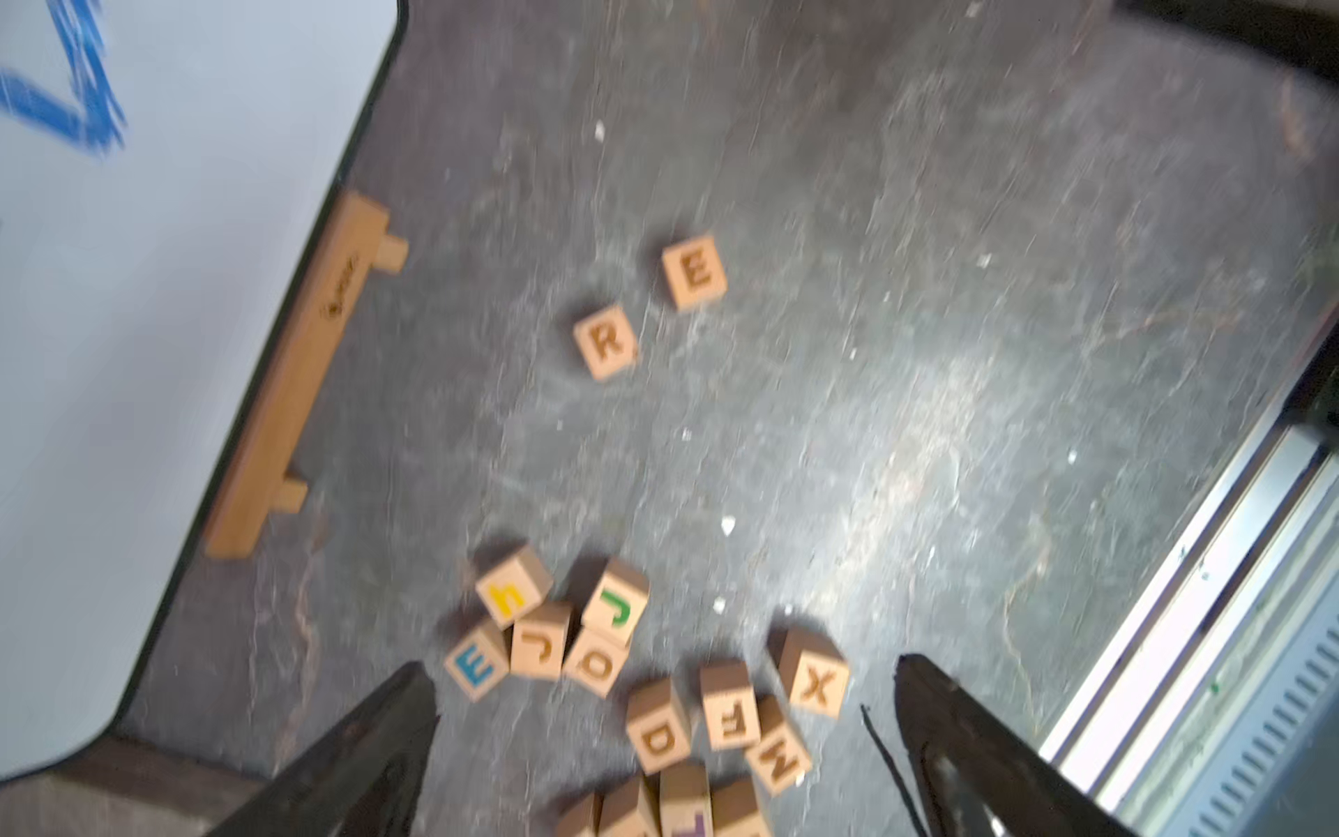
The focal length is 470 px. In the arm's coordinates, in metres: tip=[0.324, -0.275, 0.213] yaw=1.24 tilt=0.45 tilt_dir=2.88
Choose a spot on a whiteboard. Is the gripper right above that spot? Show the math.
Whiteboard: at (178, 114)
Spot straight below the gripper: (676, 493)
Gap right in the image ≈ -0.198 m
Gap up in the image ≈ 0.164 m
Image right, in the arm's axes = (cos(yaw), sin(yaw)) = (cos(1.24), sin(1.24)) = (0.325, 0.946)
Image up, in the arm's axes = (-sin(yaw), cos(yaw)) = (-0.946, 0.325)
Move = gap right × image right + gap up × image up = -0.198 × (0.325, 0.946) + 0.164 × (-0.946, 0.325) = (-0.219, -0.134) m
Goal = tip + move = (0.324, -0.275) + (-0.219, -0.134) = (0.105, -0.409) m
Distance to move = √((-0.219)² + (-0.134)²) = 0.257 m
Lined up (within 0.02 m)? 0.257 ≥ 0.02, so no
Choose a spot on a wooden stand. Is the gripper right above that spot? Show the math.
Wooden stand: at (356, 245)
Spot straight below the gripper: (676, 493)
Gap right in the image ≈ -0.163 m
Gap up in the image ≈ 0.130 m
Image right, in the arm's axes = (cos(yaw), sin(yaw)) = (cos(1.24), sin(1.24)) = (0.325, 0.946)
Image up, in the arm's axes = (-sin(yaw), cos(yaw)) = (-0.946, 0.325)
Move = gap right × image right + gap up × image up = -0.163 × (0.325, 0.946) + 0.130 × (-0.946, 0.325) = (-0.176, -0.112) m
Goal = tip + move = (0.324, -0.275) + (-0.176, -0.112) = (0.148, -0.387) m
Distance to move = √((-0.176)² + (-0.112)²) = 0.209 m
Lined up (within 0.02 m)? 0.209 ≥ 0.02, so no
